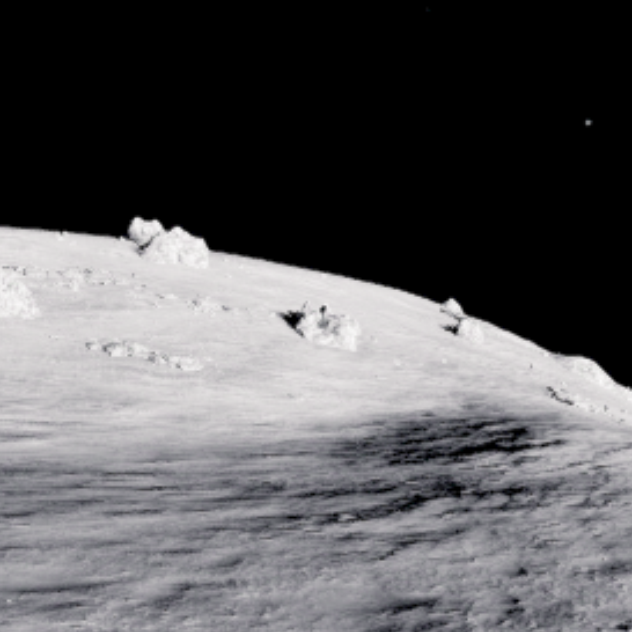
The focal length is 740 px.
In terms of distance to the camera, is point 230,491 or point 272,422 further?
point 272,422

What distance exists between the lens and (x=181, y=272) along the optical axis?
74.1 metres

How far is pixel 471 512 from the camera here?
1490cm

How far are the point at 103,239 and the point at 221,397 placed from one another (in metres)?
43.8

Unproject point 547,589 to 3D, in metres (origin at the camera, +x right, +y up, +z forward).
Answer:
(3.10, -3.66, 9.51)

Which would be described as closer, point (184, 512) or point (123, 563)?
point (123, 563)

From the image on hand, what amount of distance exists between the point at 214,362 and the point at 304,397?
7.38 metres

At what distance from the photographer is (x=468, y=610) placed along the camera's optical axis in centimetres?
872

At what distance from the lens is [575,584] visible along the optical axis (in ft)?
31.9

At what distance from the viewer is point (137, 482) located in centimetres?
1864

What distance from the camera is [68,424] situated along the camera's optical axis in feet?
101

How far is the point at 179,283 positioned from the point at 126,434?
40.7 m

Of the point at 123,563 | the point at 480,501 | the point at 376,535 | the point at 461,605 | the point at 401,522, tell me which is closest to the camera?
the point at 461,605

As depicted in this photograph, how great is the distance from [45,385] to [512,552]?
29984mm

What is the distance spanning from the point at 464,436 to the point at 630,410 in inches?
1971

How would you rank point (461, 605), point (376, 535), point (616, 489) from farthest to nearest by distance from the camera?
1. point (616, 489)
2. point (376, 535)
3. point (461, 605)

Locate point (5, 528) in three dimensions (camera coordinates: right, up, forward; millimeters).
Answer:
(-4725, -3383, 12955)

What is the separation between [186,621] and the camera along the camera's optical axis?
8.51 meters

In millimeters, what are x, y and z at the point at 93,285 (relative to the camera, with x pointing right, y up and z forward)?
(-16759, 2297, 62750)

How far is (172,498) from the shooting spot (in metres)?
16.4

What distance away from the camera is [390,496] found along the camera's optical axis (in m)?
17.0

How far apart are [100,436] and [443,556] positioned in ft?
65.3

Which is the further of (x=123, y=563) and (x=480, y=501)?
(x=480, y=501)
